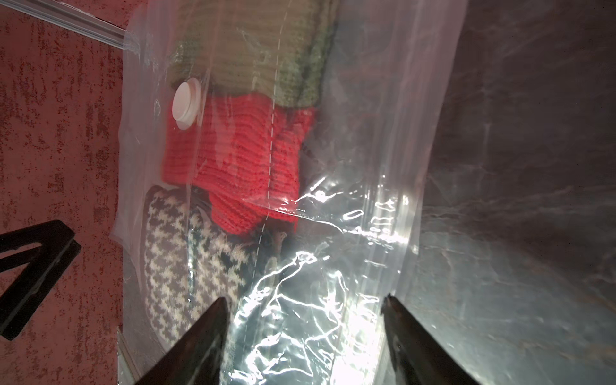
Now find how far pixel [319, 209] is from pixel [62, 316]. I need it in mm. A rough figure will do. Just the number. 744
Let me know whether pixel [158, 266] is farther from the camera than 600 millimetres. no
Need depth of pixel [463, 267] from the camera. I need it in mm. A rough figure will do. Just the number. 118
What's the range from the camera to pixel [319, 209]? I need it in mm. A rough figure will do. Just the number. 173
Nearer to camera: pixel [515, 117], or pixel [62, 316]? pixel [515, 117]
farther from camera: pixel [343, 140] than pixel [115, 118]? no
What distance separates pixel [158, 266] from pixel [343, 140]? I need it in mm. A rough figure will do. Just the number. 255
Determine the distance from pixel [463, 267] to pixel [115, 118]. I need it in mm. A rough figure will do. Just the number. 765
